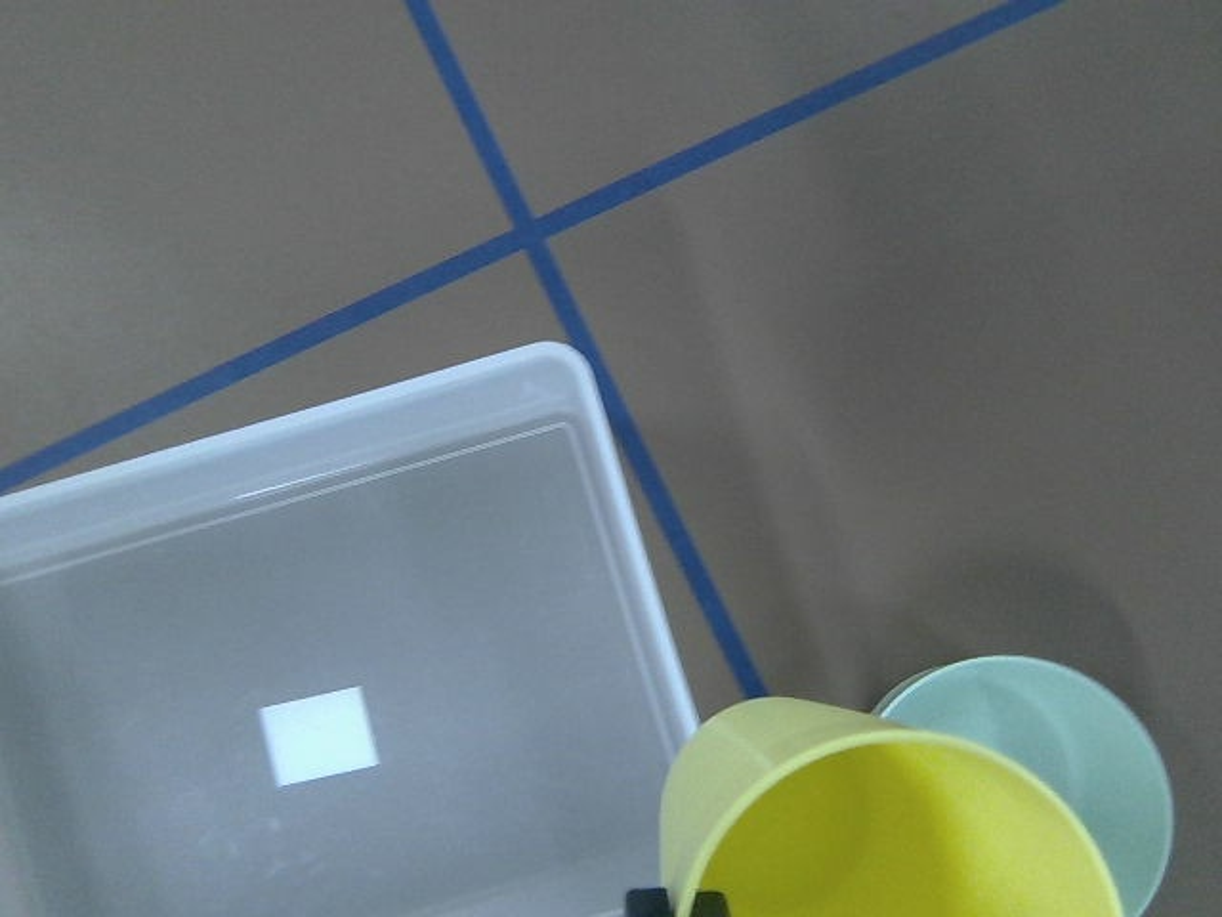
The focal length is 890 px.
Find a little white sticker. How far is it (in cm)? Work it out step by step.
Location: (319, 736)
Edges: (268, 748), (369, 725)
Apparent span = √((369 − 268)² + (748 − 725)²) = 104 px
Actual span ≈ 4.5 cm
Distance from the camera = focal length × actual span ÷ apparent span = 890 × 4.5 ÷ 104 = 38.5 cm
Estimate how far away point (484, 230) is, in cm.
38.9
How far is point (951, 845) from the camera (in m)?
0.212
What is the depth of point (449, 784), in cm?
37.8
